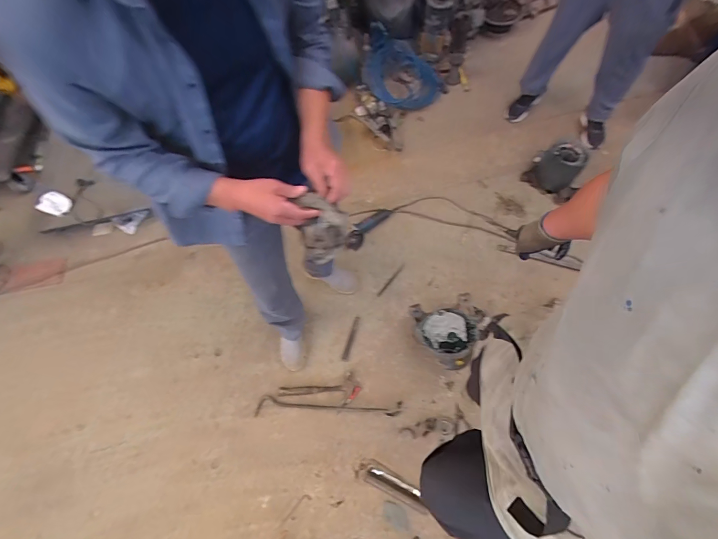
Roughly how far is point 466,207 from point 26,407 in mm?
2036

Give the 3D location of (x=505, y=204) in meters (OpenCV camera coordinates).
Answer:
(0.656, -0.290, 1.612)

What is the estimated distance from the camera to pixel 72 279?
1.702m

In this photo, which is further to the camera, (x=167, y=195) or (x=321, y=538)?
(x=321, y=538)

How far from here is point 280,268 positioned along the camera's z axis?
1.141m

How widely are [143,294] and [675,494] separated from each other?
6.150 ft

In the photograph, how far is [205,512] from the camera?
51.75 inches

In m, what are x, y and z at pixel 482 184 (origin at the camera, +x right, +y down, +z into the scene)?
(0.557, -0.381, 1.618)

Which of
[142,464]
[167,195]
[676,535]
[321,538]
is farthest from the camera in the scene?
[142,464]

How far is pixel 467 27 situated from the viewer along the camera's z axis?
141.4cm

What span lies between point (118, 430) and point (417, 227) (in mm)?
1497

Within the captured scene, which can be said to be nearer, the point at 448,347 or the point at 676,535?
the point at 676,535

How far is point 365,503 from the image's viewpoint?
127.3 centimetres

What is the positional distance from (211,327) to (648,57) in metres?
2.087

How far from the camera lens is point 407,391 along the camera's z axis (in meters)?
1.400

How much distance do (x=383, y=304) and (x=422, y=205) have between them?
1.601ft

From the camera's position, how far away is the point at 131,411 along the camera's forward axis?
4.841 ft

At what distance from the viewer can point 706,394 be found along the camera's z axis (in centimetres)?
20.0

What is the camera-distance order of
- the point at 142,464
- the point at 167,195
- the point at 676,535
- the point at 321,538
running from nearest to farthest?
the point at 676,535 → the point at 167,195 → the point at 321,538 → the point at 142,464

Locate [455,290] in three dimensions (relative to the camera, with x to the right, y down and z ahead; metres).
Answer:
(0.411, 0.090, 1.531)

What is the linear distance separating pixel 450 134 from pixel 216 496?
1.772 meters

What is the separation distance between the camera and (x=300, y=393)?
4.682ft
